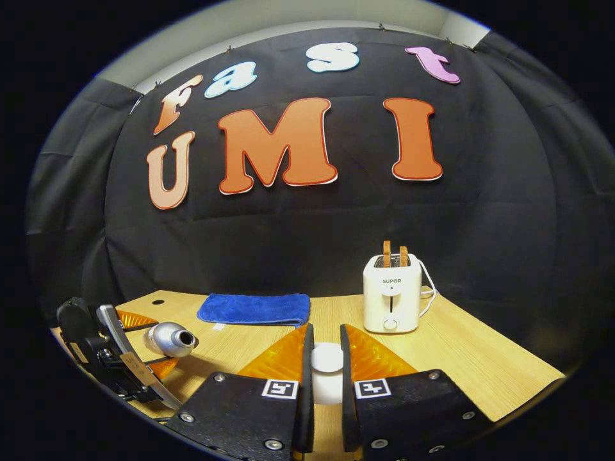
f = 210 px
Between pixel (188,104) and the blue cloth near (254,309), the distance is 93.3 centimetres.
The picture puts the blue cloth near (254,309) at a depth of 54.1 centimetres.
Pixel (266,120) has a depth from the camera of 54.6 centimetres.
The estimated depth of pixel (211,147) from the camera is 58.9 centimetres.
